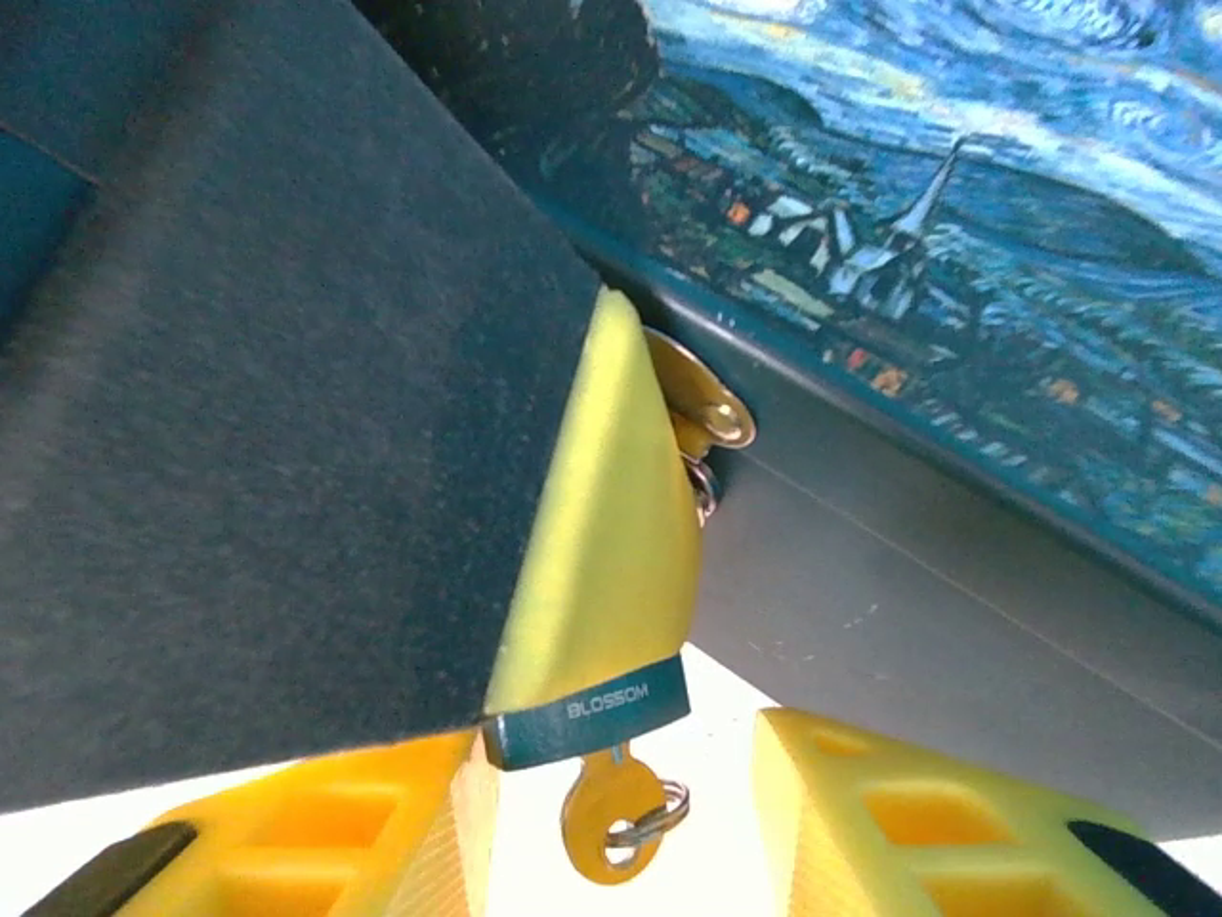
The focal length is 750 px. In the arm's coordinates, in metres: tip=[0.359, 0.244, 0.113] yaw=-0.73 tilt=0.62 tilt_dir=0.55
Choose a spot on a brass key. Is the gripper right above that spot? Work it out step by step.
Brass key: pixel (615, 812)
Spot straight below the gripper: (624, 744)
Error right in the picture: about -0.002 m
Error up in the picture: about -0.007 m
Picture right, in the arm's axes = (cos(yaw), sin(yaw)) = (cos(-0.73), sin(-0.73)) = (0.745, -0.667)
Picture up, in the arm's axes = (-sin(yaw), cos(yaw)) = (0.667, 0.745)
Move = error right * picture right + error up * picture up = -0.002 * (0.745, -0.667) + (-0.007) * (0.667, 0.745) = (-0.006, -0.004) m
New position = tip + move = (0.359, 0.244) + (-0.006, -0.004) = (0.353, 0.240) m
Distance to move = sqrt((-0.006)^2 + (-0.004)^2) = 0.007 m
Lined up (within 0.02 m)? 0.007 < 0.02, so yes
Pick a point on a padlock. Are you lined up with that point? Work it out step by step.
Padlock: pixel (583, 717)
Spot straight below the gripper: (624, 744)
Error right in the picture: about -0.008 m
Error up in the picture: about 0.006 m
Picture right, in the arm's axes = (cos(yaw), sin(yaw)) = (cos(-0.73), sin(-0.73)) = (0.745, -0.667)
Picture up, in the arm's axes = (-sin(yaw), cos(yaw)) = (0.667, 0.745)
Move = error right * picture right + error up * picture up = -0.008 * (0.745, -0.667) + 0.006 * (0.667, 0.745) = (-0.002, 0.010) m
New position = tip + move = (0.359, 0.244) + (-0.002, 0.010) = (0.357, 0.254) m
Distance to move = sqrt((-0.002)^2 + 0.010^2) = 0.010 m
Lined up (within 0.02 m)? 0.010 < 0.02, so yes
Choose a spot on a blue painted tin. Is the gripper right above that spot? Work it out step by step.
Blue painted tin: pixel (917, 230)
Spot straight below the gripper: (624, 744)
Error right in the picture: about 0.028 m
Error up in the picture: about 0.059 m
Picture right, in the arm's axes = (cos(yaw), sin(yaw)) = (cos(-0.73), sin(-0.73)) = (0.745, -0.667)
Picture up, in the arm's axes = (-sin(yaw), cos(yaw)) = (0.667, 0.745)
Move = error right * picture right + error up * picture up = 0.028 * (0.745, -0.667) + 0.059 * (0.667, 0.745) = (0.060, 0.025) m
New position = tip + move = (0.359, 0.244) + (0.060, 0.025) = (0.419, 0.269) m
Distance to move = sqrt(0.060^2 + 0.025^2) = 0.065 m
Lined up (within 0.02 m)? 0.065 >= 0.02, so no
